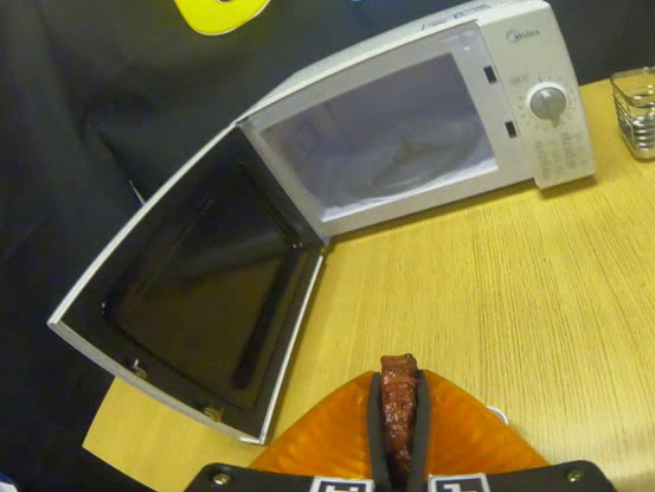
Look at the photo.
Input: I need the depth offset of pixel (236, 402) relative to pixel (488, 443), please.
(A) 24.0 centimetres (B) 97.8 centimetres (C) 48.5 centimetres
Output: (A)
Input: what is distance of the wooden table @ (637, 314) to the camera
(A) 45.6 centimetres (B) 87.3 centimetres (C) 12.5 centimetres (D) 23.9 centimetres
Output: (D)
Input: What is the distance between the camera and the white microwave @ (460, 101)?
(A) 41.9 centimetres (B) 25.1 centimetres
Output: (A)
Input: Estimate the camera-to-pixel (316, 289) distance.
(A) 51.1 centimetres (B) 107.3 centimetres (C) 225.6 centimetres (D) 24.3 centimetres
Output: (A)
